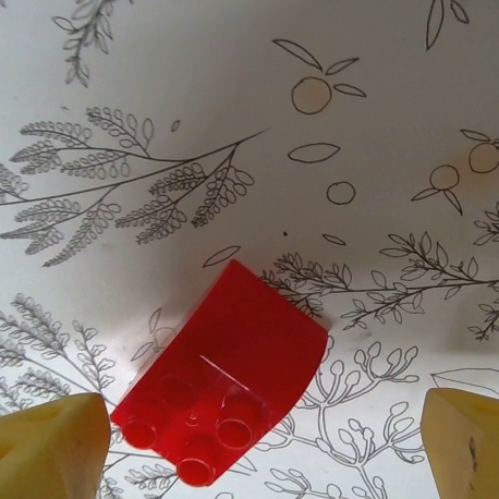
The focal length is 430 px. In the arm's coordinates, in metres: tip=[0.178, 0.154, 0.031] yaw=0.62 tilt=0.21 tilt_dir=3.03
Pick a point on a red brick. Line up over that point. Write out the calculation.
Red brick: pixel (224, 385)
Spot straight below the gripper: (269, 390)
Gap right in the image: about -0.011 m
Gap up in the image: about 0.000 m
Image right, in the arm's axes = (cos(yaw), sin(yaw)) = (cos(0.62), sin(0.62)) = (0.814, 0.581)
Image up, in the arm's axes = (-sin(yaw), cos(yaw)) = (-0.581, 0.814)
Move = gap right * image right + gap up * image up = -0.011 * (0.814, 0.581) + 0.000 * (-0.581, 0.814) = (-0.009, -0.006) m
New position = tip + move = (0.178, 0.154) + (-0.009, -0.006) = (0.169, 0.148) m
Length of the move = sqrt((-0.009)^2 + (-0.006)^2) = 0.011 m
Already lined up (within 0.02 m)? 0.011 < 0.02, so yes
